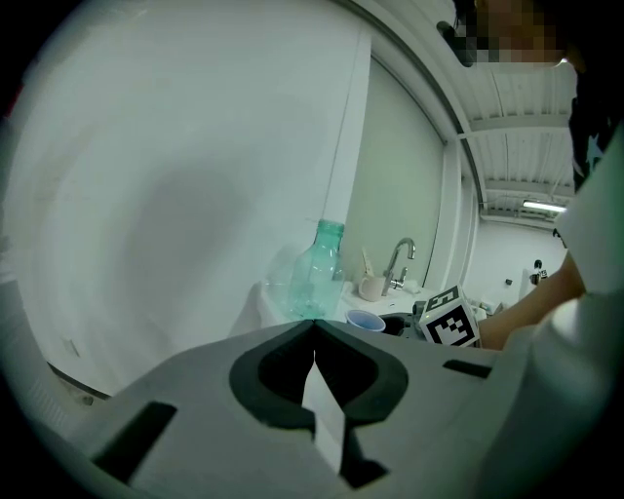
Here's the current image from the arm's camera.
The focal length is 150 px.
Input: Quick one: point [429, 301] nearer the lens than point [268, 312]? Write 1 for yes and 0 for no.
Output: 1
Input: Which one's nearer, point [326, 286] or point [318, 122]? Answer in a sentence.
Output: It looks like point [326, 286] is nearer.
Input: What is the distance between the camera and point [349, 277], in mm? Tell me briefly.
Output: 650 millimetres.
